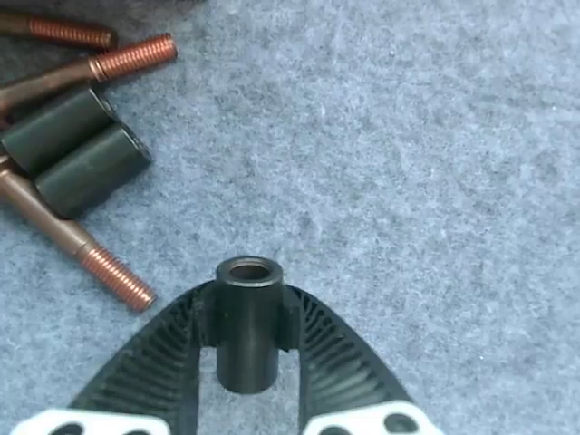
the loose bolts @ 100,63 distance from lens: 141 mm.
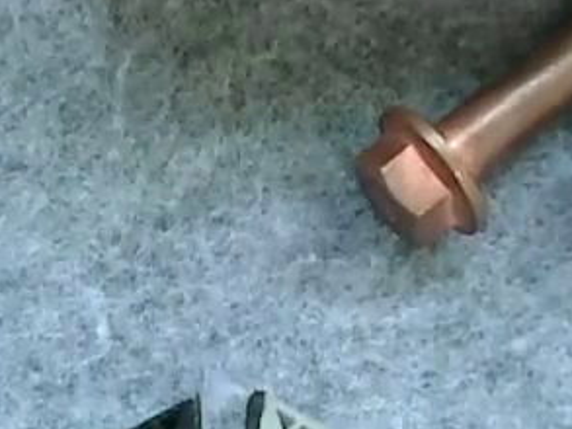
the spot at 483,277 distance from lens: 127 mm.
